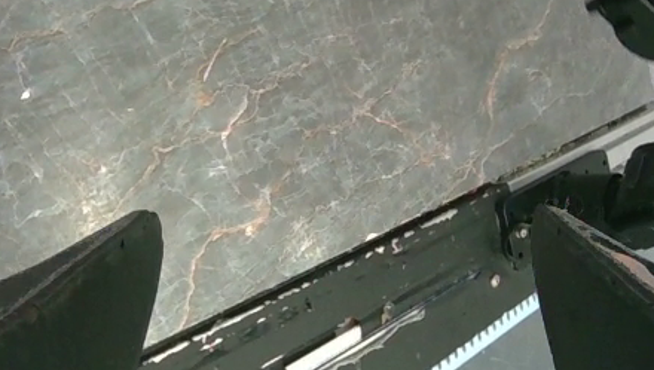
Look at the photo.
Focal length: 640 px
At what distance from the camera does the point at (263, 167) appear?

about 0.445 m

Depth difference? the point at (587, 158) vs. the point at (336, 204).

about 0.200 m

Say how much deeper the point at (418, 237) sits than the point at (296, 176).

about 0.074 m

